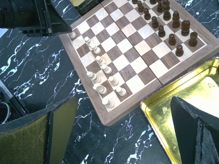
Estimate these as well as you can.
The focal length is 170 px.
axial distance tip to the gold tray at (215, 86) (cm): 11.4
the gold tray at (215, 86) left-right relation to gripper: right
